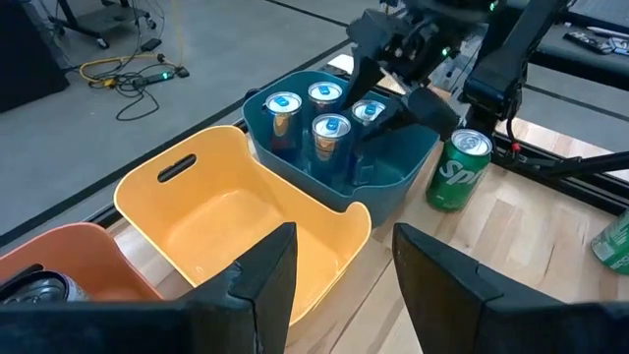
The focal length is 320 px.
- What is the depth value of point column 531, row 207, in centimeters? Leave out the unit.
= 51.9
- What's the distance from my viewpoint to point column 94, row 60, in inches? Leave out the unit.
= 96.7
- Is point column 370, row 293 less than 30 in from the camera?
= yes
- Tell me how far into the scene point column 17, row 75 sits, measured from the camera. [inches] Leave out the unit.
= 76.1
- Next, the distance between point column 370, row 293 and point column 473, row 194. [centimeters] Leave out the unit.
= 26.2
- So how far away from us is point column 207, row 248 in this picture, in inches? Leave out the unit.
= 17.5
